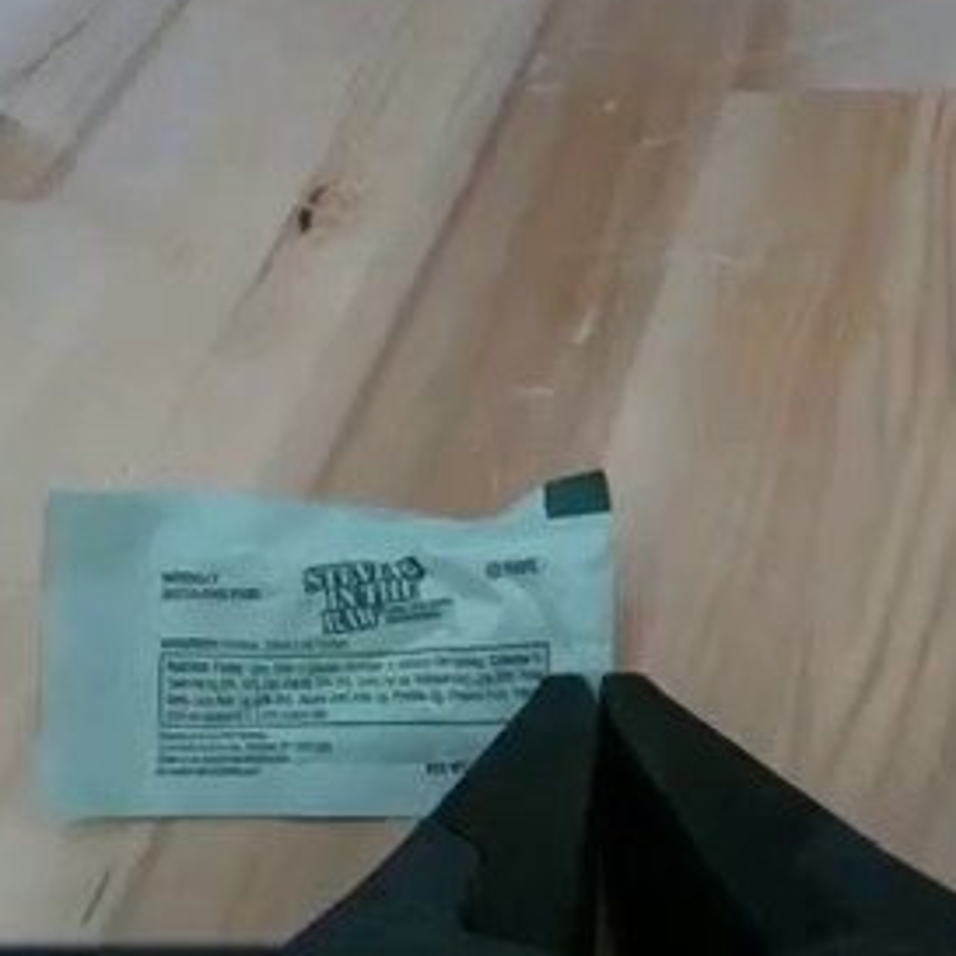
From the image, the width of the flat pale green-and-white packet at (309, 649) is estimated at 1.3 inches.
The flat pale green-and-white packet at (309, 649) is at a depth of 4.7 inches.
